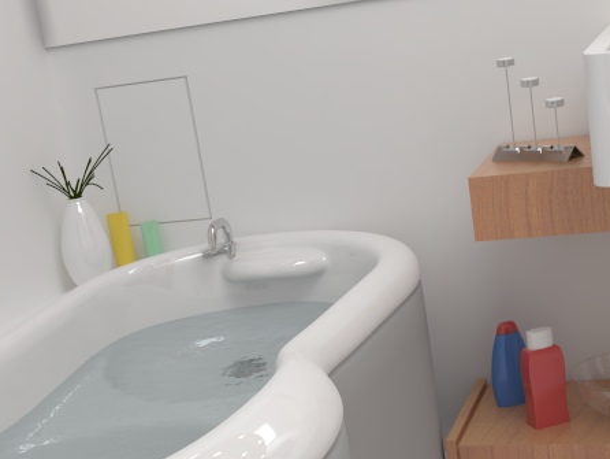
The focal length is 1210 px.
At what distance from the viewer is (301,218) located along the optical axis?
9.15 ft

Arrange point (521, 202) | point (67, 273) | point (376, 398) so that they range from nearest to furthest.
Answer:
point (376, 398), point (521, 202), point (67, 273)

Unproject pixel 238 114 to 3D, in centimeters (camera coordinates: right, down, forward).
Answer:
(-15, -26, 277)

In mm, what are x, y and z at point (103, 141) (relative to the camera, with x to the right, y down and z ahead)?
(-479, -206, 2901)

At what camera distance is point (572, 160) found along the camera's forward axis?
89.8 inches

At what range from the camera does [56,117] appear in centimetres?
290

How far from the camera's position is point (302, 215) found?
110 inches

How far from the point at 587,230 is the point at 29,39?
53.7 inches

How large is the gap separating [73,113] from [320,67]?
628 millimetres

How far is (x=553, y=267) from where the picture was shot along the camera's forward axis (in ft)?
8.64

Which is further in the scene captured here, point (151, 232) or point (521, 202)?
point (151, 232)

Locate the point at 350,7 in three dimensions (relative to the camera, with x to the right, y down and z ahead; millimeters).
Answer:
(97, -470, 2637)

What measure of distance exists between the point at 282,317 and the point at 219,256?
24 centimetres

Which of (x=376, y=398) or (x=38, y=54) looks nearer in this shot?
(x=376, y=398)

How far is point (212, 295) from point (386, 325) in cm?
65

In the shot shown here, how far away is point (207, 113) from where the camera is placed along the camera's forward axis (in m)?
2.80

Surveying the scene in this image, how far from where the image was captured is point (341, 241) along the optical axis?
2.61 metres

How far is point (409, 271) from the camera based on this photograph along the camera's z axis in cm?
232

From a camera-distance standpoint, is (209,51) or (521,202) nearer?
(521,202)

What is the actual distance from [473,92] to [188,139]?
26.5 inches

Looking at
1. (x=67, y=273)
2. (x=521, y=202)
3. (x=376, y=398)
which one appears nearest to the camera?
(x=376, y=398)

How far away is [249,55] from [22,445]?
3.58ft

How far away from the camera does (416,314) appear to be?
7.61 ft
